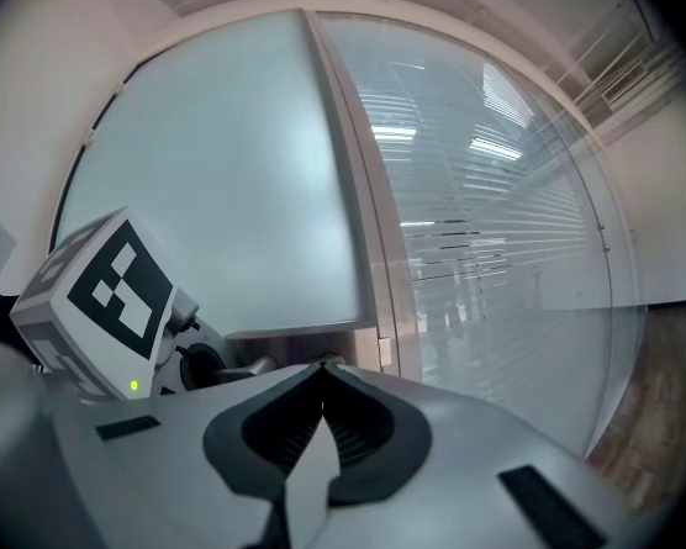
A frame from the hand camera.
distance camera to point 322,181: 270 mm.
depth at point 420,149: 300 mm.
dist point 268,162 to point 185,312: 269 mm.
